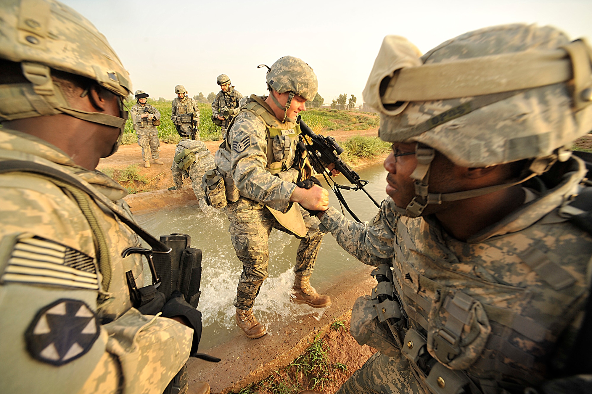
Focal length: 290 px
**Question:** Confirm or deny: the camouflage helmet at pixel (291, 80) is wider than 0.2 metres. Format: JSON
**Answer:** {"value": true}

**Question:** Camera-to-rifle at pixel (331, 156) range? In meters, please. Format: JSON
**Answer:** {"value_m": 1.92}

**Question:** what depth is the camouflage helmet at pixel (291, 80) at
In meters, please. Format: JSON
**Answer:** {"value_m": 1.57}

